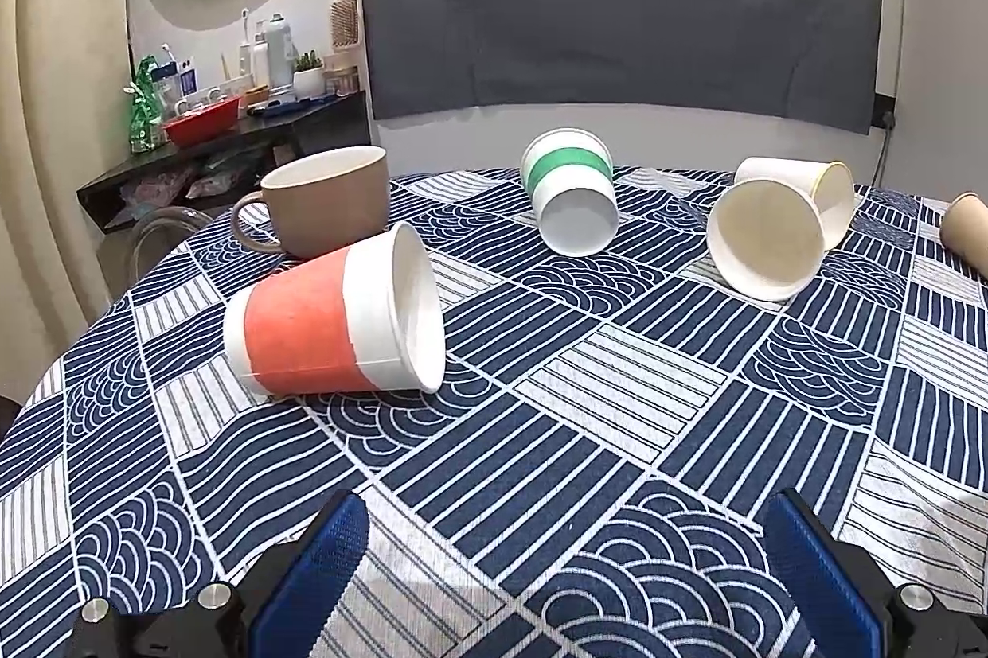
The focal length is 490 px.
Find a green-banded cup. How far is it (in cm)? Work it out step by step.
Location: (571, 196)
Opposite edges: (530, 202), (614, 182)
Span in the image = √((614 − 530)² + (202 − 182)²) = 86 px
Real span ≈ 5.8 cm
Distance from the camera = focal length × real span / span in the image = 490 × 5.8 / 86 = 33.0 cm
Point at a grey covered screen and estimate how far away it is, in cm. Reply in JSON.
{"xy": [621, 13], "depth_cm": 81.3}
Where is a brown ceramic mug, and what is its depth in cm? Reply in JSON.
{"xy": [326, 200], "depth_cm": 29.4}
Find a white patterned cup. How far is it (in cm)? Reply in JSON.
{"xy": [764, 236], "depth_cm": 28.0}
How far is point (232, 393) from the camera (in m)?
0.212
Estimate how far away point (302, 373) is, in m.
0.186
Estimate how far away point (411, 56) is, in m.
0.857
